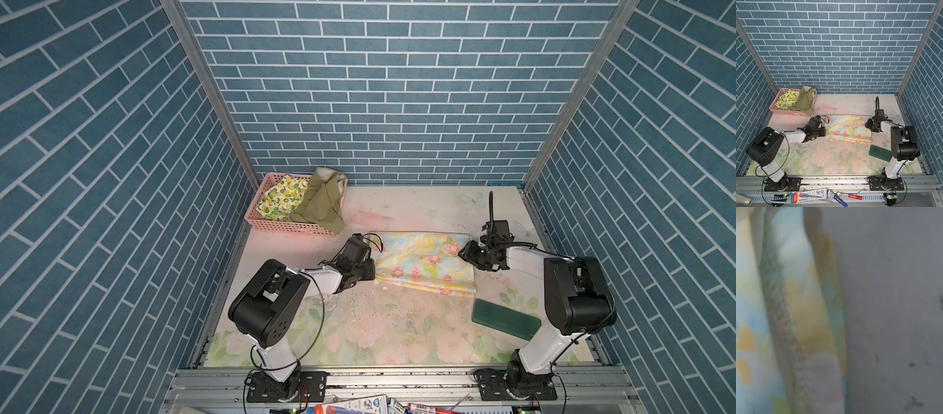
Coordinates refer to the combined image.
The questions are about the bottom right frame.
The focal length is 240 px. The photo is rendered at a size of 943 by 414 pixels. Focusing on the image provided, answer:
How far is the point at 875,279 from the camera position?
9.3 centimetres

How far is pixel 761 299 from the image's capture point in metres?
0.066

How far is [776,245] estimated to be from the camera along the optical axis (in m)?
0.068

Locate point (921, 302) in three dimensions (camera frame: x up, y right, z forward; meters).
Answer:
(0.002, 0.025, 0.090)

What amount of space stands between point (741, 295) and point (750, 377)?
0.078 feet

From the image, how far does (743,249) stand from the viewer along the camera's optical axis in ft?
0.215

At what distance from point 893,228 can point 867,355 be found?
1.65 inches

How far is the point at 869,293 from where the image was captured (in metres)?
0.094

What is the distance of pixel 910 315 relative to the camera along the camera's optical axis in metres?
0.091

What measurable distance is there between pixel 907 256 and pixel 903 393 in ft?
0.142

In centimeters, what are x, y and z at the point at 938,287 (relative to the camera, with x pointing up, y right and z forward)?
(0.6, 3.0, 8.9)

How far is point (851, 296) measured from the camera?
0.311 feet

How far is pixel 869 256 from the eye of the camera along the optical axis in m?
0.094

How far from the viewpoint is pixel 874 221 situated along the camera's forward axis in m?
0.093

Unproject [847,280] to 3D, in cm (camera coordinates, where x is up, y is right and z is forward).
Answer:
(1.0, 0.2, 9.5)

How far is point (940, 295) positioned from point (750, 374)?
0.065 meters
